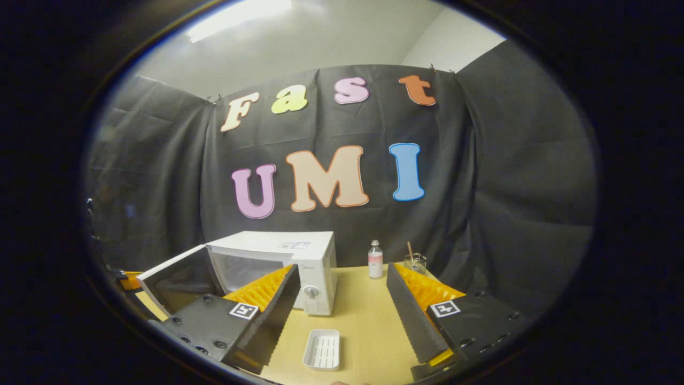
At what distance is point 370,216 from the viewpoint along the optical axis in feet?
2.517

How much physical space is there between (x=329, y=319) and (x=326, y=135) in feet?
2.779

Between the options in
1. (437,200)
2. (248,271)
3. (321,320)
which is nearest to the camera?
(321,320)

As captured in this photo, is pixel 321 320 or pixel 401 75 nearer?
pixel 321 320

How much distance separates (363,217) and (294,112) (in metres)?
0.720

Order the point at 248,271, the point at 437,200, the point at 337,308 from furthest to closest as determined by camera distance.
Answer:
the point at 437,200 > the point at 248,271 > the point at 337,308

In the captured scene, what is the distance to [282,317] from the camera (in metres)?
0.081

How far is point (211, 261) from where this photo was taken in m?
0.394

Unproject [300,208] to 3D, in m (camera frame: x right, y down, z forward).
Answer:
(-0.207, 0.066, 0.780)

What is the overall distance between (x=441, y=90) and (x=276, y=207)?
1.194m

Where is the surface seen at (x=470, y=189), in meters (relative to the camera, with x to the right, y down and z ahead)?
(0.660, -0.041, 0.720)

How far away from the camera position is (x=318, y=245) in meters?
0.476

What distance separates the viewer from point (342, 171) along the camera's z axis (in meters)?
0.766

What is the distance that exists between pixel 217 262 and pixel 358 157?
750 millimetres

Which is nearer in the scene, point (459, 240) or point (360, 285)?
point (360, 285)

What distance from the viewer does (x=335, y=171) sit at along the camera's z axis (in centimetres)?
76.8

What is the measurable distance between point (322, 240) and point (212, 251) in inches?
15.01

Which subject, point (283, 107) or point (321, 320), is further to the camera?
point (283, 107)

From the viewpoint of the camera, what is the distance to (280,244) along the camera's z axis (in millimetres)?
486

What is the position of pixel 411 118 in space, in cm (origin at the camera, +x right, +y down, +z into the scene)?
(34.2, -44.9, 74.0)

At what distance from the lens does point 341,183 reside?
2.517ft

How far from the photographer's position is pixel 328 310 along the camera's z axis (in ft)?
1.283

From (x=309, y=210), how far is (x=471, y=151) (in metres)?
0.916
